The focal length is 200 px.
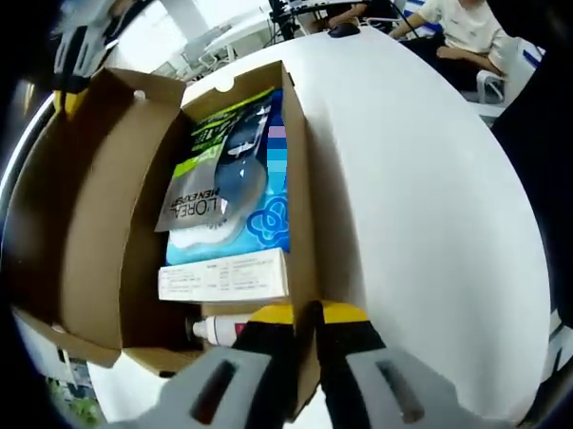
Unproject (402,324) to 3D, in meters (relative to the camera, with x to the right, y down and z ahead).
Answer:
(0.085, 0.084, 0.116)

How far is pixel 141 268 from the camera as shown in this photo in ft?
0.51

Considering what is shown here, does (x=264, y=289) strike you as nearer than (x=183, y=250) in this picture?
Yes

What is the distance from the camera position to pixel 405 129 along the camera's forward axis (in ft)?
0.61

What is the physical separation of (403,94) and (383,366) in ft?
1.00

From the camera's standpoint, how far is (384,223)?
15.5cm

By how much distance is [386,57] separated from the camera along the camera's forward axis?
0.27 metres

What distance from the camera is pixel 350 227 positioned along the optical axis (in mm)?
165

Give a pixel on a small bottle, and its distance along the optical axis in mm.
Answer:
(217, 328), 153 mm

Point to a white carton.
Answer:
(223, 277)

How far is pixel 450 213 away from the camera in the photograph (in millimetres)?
133

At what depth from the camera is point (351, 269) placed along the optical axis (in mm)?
150

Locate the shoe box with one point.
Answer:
(100, 231)

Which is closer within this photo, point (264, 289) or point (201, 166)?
point (264, 289)

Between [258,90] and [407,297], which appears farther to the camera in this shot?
[258,90]

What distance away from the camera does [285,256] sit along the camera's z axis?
0.12 m

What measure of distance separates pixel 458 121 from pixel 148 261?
393mm

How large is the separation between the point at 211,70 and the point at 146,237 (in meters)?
3.42

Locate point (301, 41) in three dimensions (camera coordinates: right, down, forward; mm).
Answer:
(31, -521, 434)

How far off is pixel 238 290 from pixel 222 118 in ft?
0.68
